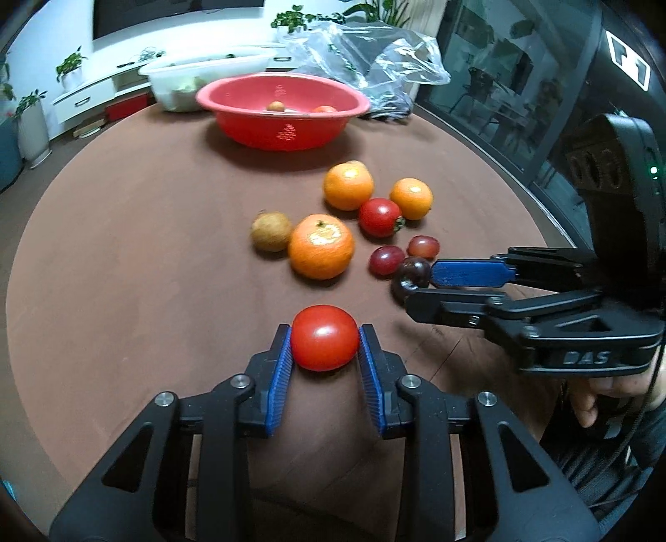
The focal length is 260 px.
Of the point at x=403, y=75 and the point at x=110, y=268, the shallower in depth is the point at x=110, y=268.
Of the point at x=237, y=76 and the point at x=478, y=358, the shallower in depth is the point at x=478, y=358.
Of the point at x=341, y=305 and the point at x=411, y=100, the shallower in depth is the point at x=341, y=305.
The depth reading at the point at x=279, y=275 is 16 cm.
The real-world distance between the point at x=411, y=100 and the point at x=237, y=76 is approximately 30 cm.
